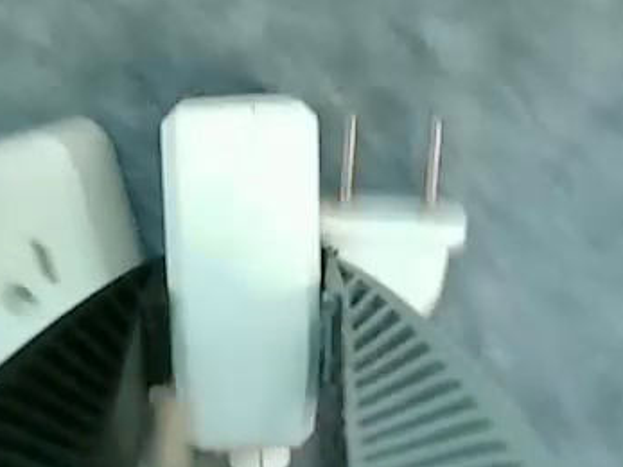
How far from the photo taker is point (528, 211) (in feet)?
0.451

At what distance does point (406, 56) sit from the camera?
134 millimetres

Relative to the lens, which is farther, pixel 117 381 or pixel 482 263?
pixel 482 263

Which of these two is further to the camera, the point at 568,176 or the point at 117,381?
the point at 568,176

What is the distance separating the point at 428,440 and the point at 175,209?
49 millimetres

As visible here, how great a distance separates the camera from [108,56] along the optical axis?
139 millimetres

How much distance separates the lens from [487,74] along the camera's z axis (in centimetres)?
13.4

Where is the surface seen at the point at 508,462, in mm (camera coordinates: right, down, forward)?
(21, 24, 92)

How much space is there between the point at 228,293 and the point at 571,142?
0.060m

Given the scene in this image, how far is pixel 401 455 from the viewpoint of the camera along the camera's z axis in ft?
0.300

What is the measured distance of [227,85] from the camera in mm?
141

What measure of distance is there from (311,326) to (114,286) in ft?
0.100

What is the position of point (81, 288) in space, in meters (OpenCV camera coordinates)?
(-0.039, 0.009, 0.134)

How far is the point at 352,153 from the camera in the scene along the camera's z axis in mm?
139

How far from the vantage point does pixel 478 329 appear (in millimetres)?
143

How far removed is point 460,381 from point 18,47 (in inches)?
3.77
